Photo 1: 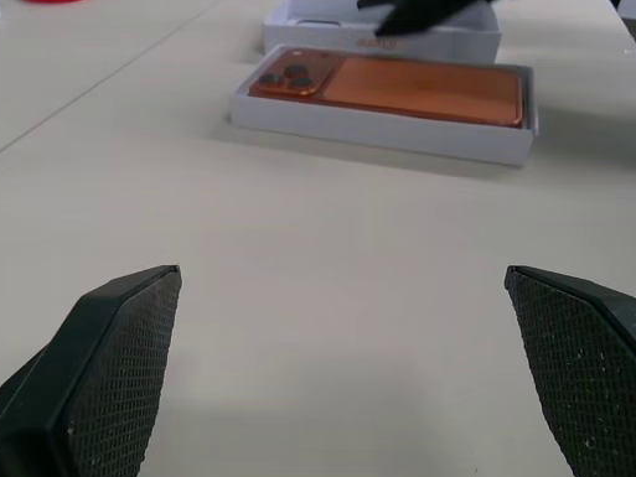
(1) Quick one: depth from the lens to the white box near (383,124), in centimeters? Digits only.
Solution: 27.2
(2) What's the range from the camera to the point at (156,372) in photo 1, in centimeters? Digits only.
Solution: 8.7
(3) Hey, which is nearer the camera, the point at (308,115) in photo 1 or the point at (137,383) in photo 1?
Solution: point at (137,383) in photo 1
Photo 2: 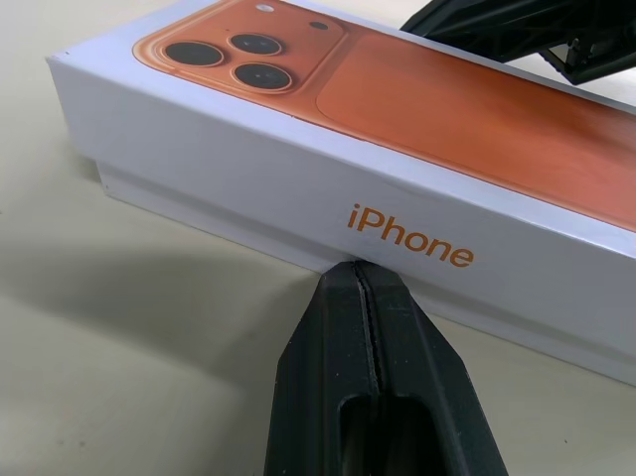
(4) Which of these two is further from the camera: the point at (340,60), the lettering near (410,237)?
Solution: point at (340,60)
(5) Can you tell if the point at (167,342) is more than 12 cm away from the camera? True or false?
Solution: false
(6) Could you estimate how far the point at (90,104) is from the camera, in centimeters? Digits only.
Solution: 8.7
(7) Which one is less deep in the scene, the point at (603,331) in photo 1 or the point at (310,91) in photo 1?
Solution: point at (603,331) in photo 1
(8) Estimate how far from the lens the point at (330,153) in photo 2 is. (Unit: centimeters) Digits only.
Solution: 7.6
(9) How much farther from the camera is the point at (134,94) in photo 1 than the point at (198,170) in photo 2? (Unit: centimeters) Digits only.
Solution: 24.1
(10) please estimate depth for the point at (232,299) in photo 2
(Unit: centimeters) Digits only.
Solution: 9.9
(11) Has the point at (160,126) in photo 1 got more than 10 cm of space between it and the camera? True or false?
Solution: true
